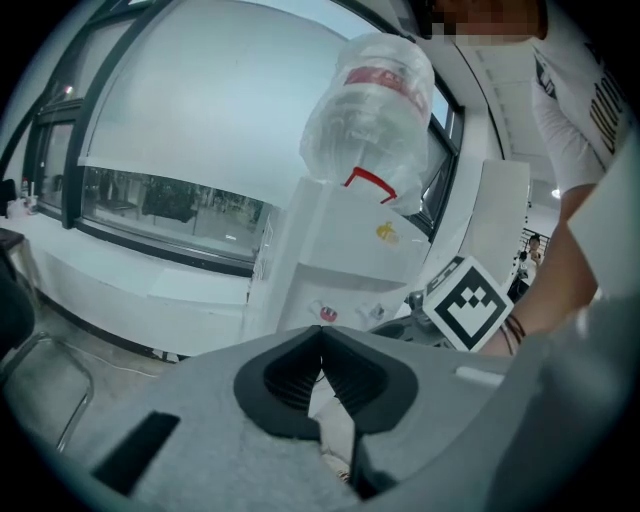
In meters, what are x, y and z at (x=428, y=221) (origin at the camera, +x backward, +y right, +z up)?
(-1.130, 0.938, 0.275)

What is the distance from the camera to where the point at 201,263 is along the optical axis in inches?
25.36

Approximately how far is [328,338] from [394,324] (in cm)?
12.5

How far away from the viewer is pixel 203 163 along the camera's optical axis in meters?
0.541

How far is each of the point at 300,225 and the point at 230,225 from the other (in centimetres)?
81.8

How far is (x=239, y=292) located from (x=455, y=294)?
732 mm

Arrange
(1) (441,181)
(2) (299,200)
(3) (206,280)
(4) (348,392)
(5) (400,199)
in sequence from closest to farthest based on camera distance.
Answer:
(4) (348,392)
(2) (299,200)
(5) (400,199)
(3) (206,280)
(1) (441,181)

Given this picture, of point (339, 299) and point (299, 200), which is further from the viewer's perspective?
point (339, 299)

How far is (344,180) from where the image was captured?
261 millimetres

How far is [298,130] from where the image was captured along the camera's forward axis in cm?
62.8

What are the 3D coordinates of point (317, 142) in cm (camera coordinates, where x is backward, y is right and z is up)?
(-24.9, -0.5, 21.0)

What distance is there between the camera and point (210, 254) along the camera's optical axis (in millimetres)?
713

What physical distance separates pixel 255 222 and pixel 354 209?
2.609 feet

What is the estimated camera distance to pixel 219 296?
555mm

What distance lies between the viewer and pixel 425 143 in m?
0.244

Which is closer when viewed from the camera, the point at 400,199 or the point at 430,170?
the point at 400,199

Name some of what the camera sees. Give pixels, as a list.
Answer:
- upturned water bottle (370, 111)

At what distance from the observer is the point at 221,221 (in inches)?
30.47
